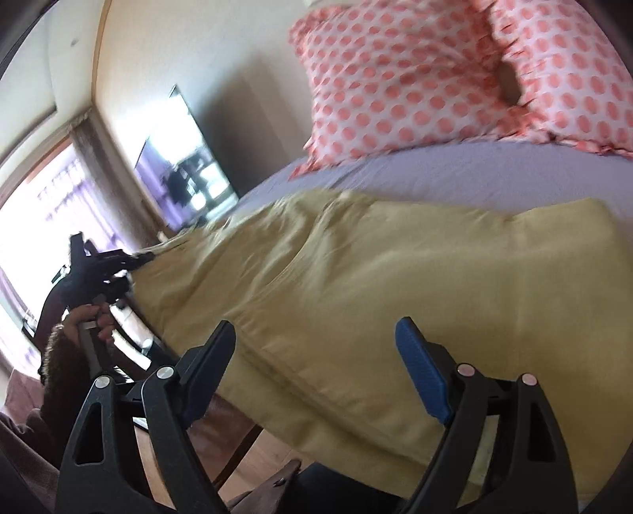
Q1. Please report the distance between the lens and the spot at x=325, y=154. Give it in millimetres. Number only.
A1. 477

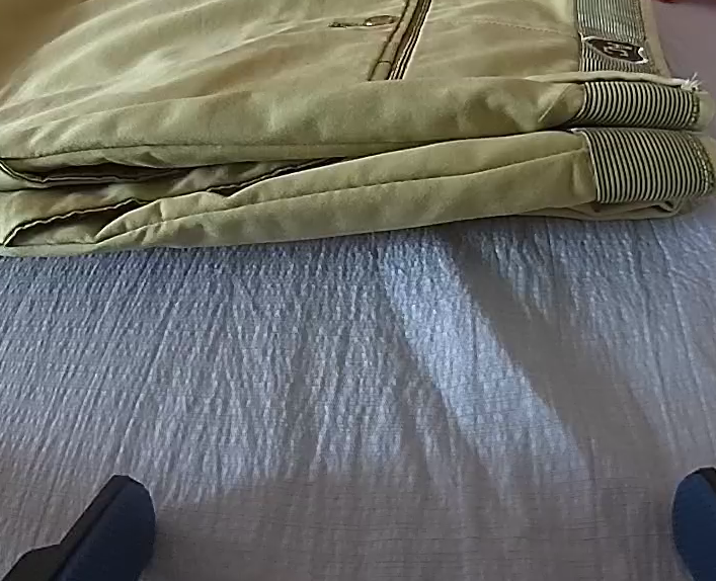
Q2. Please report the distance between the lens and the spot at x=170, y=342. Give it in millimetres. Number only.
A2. 146

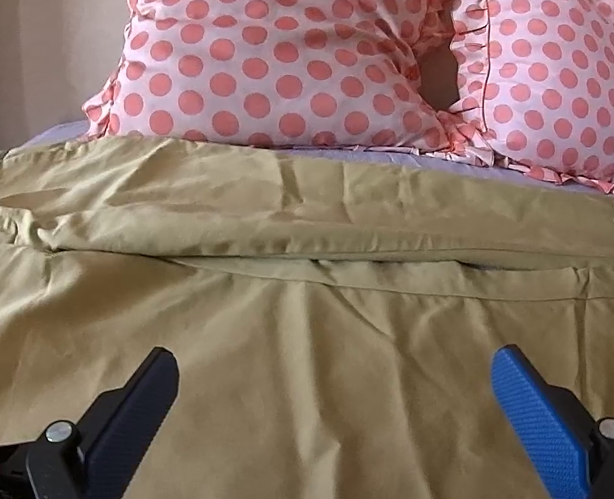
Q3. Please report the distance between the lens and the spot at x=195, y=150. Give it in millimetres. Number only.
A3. 364

